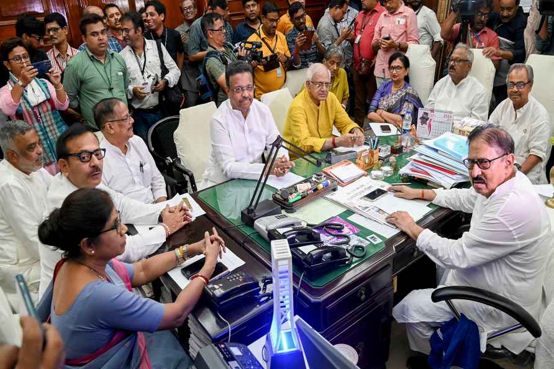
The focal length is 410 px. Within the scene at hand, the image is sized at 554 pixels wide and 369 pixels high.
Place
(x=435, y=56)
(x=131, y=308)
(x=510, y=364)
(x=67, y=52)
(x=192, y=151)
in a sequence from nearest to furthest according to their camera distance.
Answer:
(x=131, y=308)
(x=510, y=364)
(x=192, y=151)
(x=67, y=52)
(x=435, y=56)

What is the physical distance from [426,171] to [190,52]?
2.88 meters

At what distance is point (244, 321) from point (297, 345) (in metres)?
0.42

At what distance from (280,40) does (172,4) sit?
7.21 feet

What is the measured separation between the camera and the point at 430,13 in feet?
16.0

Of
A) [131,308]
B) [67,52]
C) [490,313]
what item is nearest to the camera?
[131,308]

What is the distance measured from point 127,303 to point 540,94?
3565mm

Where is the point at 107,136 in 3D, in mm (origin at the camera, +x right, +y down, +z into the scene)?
(-1002, -281, 2400)

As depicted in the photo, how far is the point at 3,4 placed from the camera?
4.38 meters

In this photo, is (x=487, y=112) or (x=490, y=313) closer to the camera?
(x=490, y=313)

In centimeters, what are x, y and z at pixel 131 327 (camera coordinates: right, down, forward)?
(-50, 49, 140)

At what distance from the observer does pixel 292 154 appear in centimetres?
337

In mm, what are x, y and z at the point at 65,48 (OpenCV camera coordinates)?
(-1968, -1263, 3773)

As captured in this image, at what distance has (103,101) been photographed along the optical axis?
2.34 meters

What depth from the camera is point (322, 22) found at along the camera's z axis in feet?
17.5

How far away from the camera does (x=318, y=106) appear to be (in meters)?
3.19

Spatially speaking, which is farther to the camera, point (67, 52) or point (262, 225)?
point (67, 52)

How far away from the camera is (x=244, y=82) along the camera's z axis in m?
2.59

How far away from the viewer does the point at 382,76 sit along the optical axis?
465 cm

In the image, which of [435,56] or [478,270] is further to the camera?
[435,56]

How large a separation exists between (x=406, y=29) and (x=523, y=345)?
371cm

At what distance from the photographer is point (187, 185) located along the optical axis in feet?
9.84

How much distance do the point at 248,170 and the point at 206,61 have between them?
160 cm
